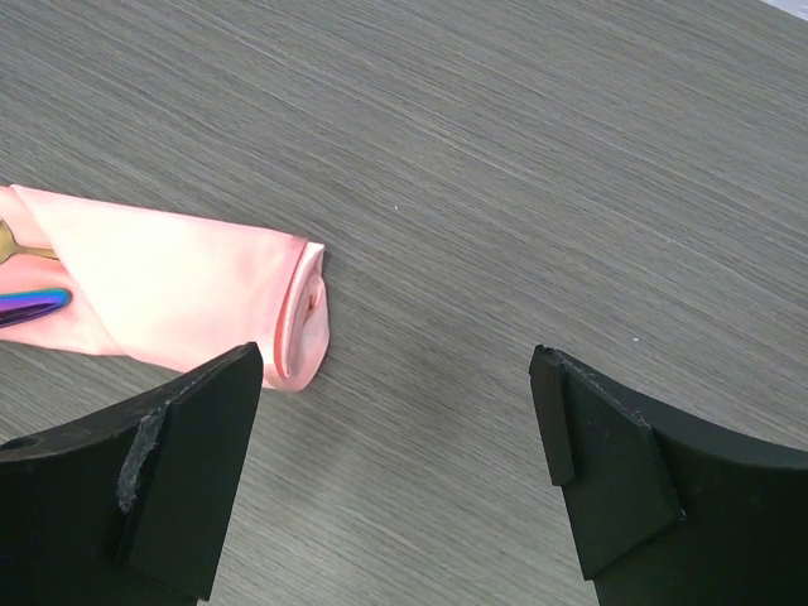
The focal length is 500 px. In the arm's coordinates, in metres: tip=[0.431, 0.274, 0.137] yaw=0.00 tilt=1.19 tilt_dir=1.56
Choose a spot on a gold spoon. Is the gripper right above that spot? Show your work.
Gold spoon: at (9, 246)
Going straight down, the gripper lands at: (393, 406)
Offset right in the picture ~ -0.208 m
Offset up in the picture ~ 0.080 m
Picture right, in the arm's axes = (cos(yaw), sin(yaw)) = (cos(0.00), sin(0.00)) = (1.000, 0.000)
Picture up, in the arm's axes = (-sin(yaw), cos(yaw)) = (0.000, 1.000)
Move = offset right * picture right + offset up * picture up = -0.208 * (1.000, 0.000) + 0.080 * (0.000, 1.000) = (-0.208, 0.080) m
Goal = tip + move = (0.431, 0.274) + (-0.208, 0.080) = (0.223, 0.354) m
Distance to move = sqrt((-0.208)**2 + 0.080**2) = 0.223 m
Lined up (within 0.02 m)? 0.223 >= 0.02, so no
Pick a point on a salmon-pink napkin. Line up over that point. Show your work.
Salmon-pink napkin: at (172, 289)
Going straight down, the gripper lands at: (393, 406)
Offset right in the picture ~ -0.113 m
Offset up in the picture ~ 0.054 m
Picture right, in the arm's axes = (cos(yaw), sin(yaw)) = (cos(0.00), sin(0.00)) = (1.000, 0.000)
Picture up, in the arm's axes = (-sin(yaw), cos(yaw)) = (0.000, 1.000)
Move = offset right * picture right + offset up * picture up = -0.113 * (1.000, 0.000) + 0.054 * (0.000, 1.000) = (-0.113, 0.054) m
Goal = tip + move = (0.431, 0.274) + (-0.113, 0.054) = (0.318, 0.328) m
Distance to move = sqrt((-0.113)**2 + 0.054**2) = 0.125 m
Lined up to begin with (within 0.02 m)? 0.125 >= 0.02, so no
